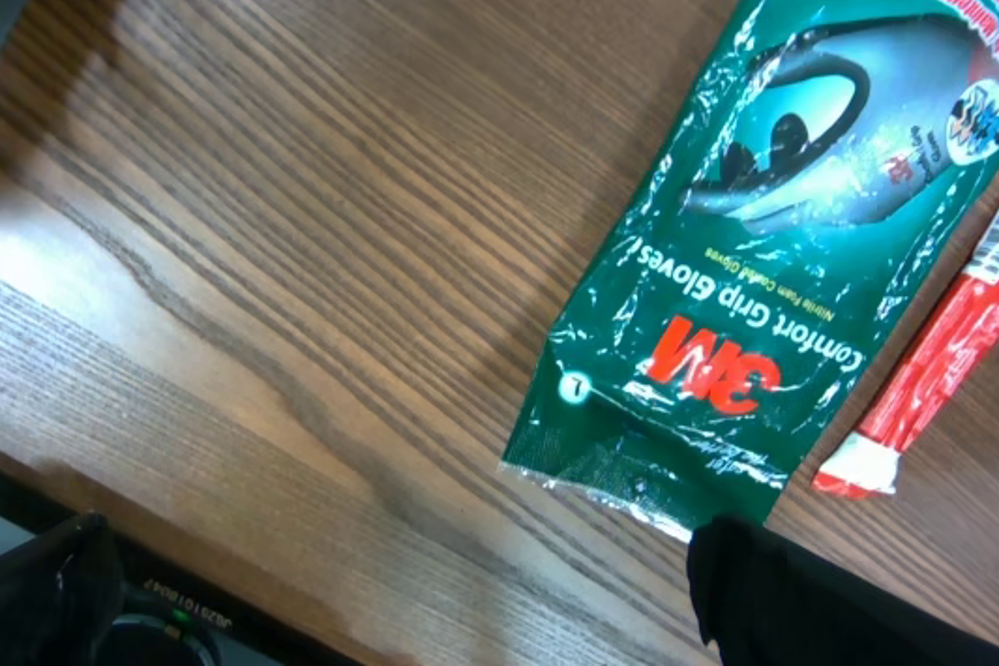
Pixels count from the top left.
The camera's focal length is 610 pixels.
my fingertips and the green pack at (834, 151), less than 40 cm apart? Answer yes or no.

Yes

left or right for the packet at (964, 329)

right

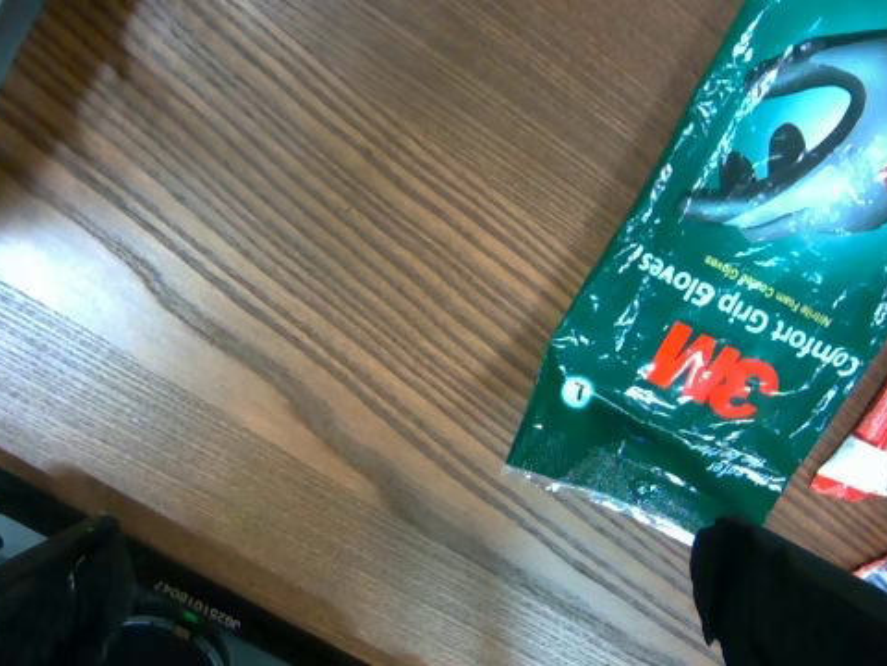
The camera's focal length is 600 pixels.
my fingertips and the green pack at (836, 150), less than 40 cm apart? Answer yes or no.

Yes

